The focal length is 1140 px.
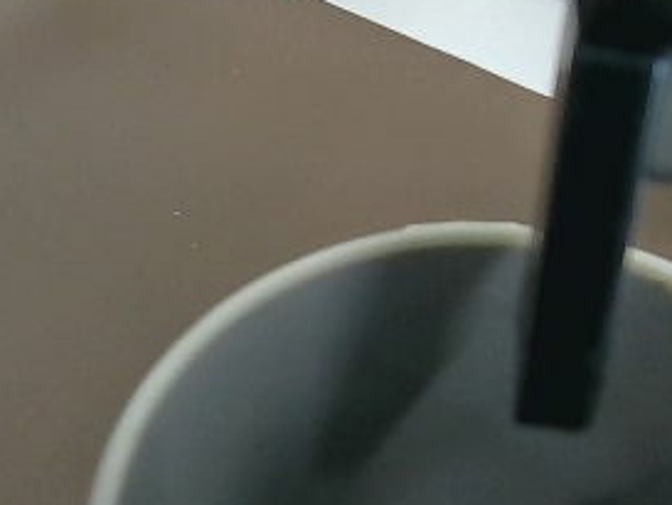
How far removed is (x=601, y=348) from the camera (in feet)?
0.372

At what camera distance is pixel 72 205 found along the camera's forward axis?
47.0 centimetres

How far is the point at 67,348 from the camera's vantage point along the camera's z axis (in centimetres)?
41.1

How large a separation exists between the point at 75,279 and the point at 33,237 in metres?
0.029

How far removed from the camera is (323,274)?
0.142 m

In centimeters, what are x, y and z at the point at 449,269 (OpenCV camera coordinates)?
(1.4, 0.2, 14.6)

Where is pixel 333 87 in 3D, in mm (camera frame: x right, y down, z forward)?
(-1, -83, 571)

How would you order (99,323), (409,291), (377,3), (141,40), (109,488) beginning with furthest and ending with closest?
(377,3), (141,40), (99,323), (409,291), (109,488)

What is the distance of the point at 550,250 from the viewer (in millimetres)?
112

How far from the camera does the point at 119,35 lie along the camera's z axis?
57.2cm

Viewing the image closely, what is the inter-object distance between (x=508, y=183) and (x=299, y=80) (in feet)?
0.389

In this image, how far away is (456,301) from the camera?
0.485 ft

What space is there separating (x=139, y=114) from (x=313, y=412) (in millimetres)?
395

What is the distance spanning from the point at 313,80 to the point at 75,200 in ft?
0.503

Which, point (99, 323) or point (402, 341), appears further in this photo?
point (99, 323)

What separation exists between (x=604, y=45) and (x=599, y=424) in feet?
0.215

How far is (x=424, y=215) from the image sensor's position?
507 millimetres

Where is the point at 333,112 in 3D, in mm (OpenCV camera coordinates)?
(-1, -69, 555)

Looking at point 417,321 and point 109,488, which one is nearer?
point 109,488

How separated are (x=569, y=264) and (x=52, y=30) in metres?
0.495

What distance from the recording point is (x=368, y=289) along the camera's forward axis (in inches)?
5.73

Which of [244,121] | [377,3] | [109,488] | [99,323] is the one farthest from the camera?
[377,3]

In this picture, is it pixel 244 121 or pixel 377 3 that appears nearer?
pixel 244 121
